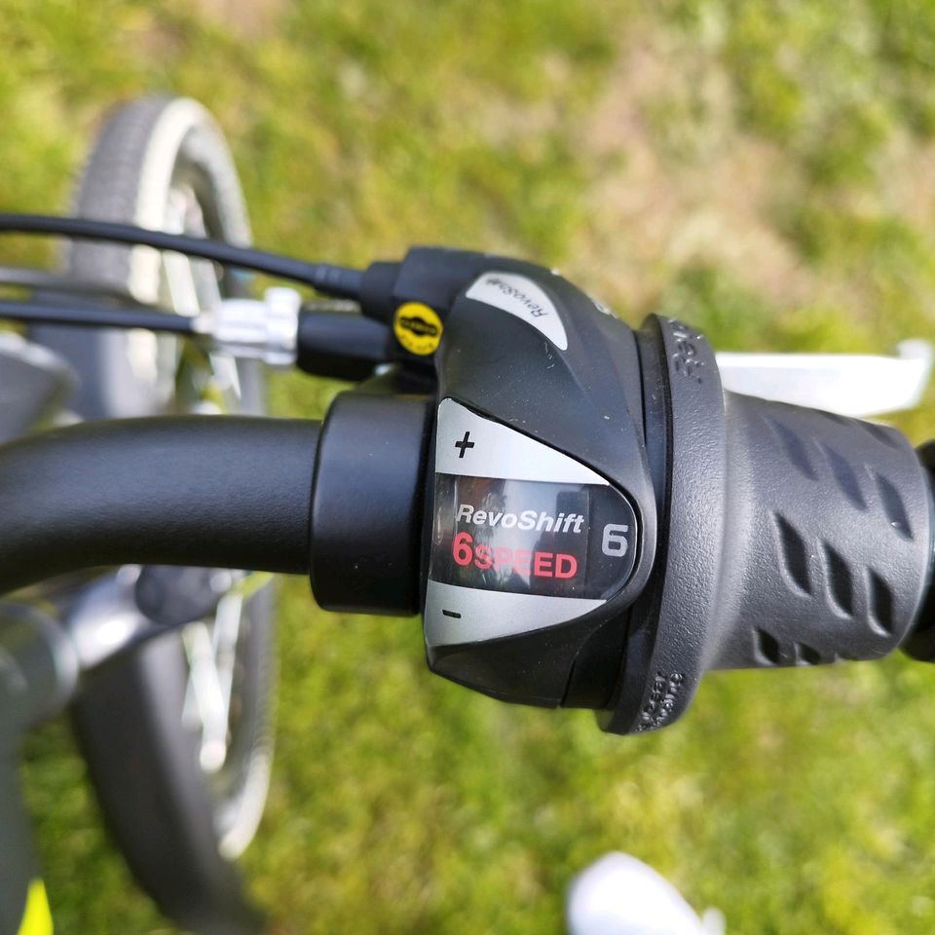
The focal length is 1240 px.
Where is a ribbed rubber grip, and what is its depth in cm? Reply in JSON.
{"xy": [817, 538], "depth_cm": 17.3}
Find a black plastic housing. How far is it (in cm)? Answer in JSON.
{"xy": [369, 503], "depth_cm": 17.0}
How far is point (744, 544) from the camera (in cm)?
17.1
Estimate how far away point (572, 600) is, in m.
0.16
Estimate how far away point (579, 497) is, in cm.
16.3
